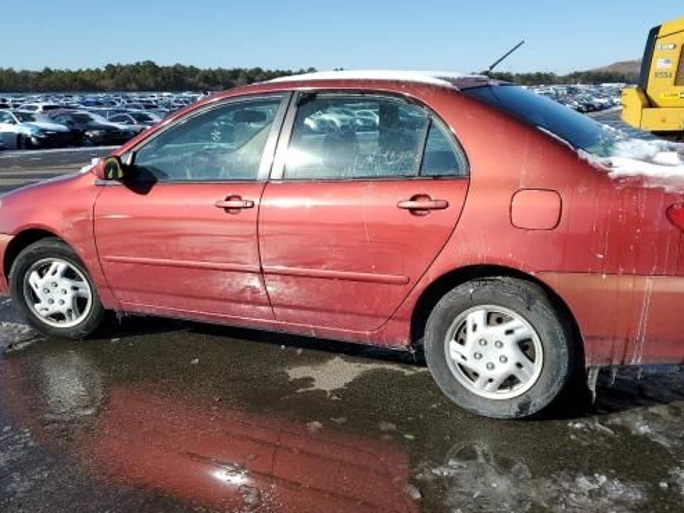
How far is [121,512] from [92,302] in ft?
7.01

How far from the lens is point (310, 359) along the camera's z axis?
4.19 meters

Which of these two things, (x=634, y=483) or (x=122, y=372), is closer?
(x=634, y=483)

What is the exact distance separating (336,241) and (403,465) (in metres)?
1.17

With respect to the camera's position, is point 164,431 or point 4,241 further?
point 4,241

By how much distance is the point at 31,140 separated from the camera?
26.1 meters

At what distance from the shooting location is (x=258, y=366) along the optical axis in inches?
162

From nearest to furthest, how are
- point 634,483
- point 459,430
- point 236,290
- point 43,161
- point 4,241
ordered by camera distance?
1. point 634,483
2. point 459,430
3. point 236,290
4. point 4,241
5. point 43,161

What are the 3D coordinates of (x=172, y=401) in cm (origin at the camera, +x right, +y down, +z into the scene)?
(-92, 79, 367)

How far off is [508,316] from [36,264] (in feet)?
10.4

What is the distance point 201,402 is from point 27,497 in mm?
1030

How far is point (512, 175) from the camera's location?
309cm

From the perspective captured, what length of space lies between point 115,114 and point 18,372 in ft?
102

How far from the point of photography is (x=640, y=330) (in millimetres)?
2976

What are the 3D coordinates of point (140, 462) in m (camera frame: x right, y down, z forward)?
(-0.90, 0.93, 3.02)

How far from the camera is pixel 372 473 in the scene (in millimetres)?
2859

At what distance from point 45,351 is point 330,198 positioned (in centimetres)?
237

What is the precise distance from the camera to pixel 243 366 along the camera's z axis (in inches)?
162

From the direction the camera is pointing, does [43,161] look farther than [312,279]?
Yes

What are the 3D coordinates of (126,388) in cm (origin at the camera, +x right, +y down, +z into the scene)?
(-123, 76, 386)

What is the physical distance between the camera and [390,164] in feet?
11.1

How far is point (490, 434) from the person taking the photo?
3.15 metres

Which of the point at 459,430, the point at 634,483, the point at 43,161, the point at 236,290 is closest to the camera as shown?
the point at 634,483
